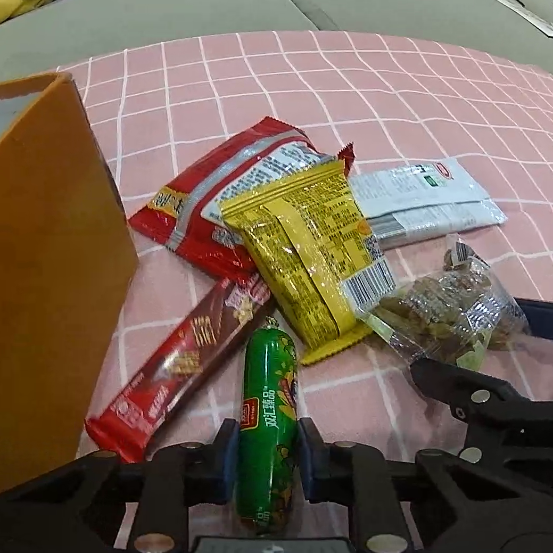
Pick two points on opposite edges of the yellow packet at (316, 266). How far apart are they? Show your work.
True size ≈ 8.6 cm
Edges: (278, 179), (350, 345)
Apparent size = √((350 − 278)² + (345 − 179)²) = 181 px
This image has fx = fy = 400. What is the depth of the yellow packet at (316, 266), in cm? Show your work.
Distance = focal length × true size / apparent size = 400 × 8.6 / 181 = 19.0 cm
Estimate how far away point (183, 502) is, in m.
0.075
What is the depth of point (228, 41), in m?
0.323
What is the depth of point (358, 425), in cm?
17.0
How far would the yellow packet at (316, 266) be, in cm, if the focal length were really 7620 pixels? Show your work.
Distance = focal length × true size / apparent size = 7620 × 8.6 / 181 = 362.1 cm
